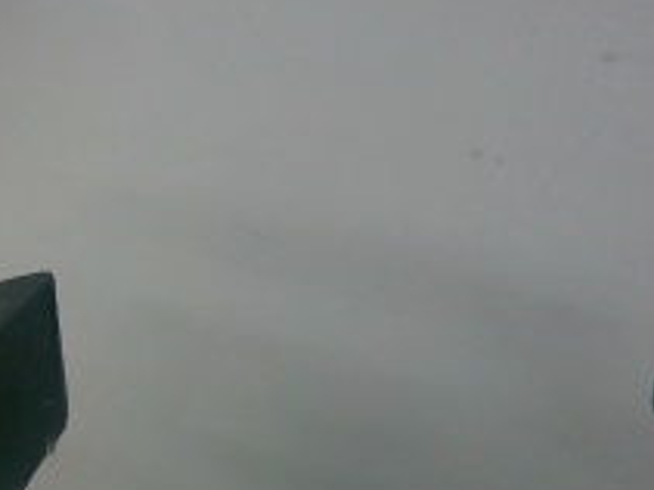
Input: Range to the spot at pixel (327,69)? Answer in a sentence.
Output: In camera coordinates, the spot at pixel (327,69) has a depth of 19.6 centimeters.
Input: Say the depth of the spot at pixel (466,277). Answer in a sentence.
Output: The spot at pixel (466,277) lies at roughly 15.7 centimeters from the camera.
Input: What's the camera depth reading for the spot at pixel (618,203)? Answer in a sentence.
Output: From the lens, the spot at pixel (618,203) is about 16.6 centimeters away.
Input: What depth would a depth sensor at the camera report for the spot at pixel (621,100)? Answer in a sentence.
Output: In this image, the depth of the spot at pixel (621,100) is roughly 18.4 centimeters.
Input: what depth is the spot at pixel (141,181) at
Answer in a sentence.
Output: In this image, the depth of the spot at pixel (141,181) is roughly 17.7 centimeters.
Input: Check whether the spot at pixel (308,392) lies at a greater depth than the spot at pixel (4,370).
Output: Yep.
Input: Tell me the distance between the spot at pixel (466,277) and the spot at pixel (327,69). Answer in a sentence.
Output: The segment joining the spot at pixel (466,277) and the spot at pixel (327,69) has a length of 7.7 centimeters.
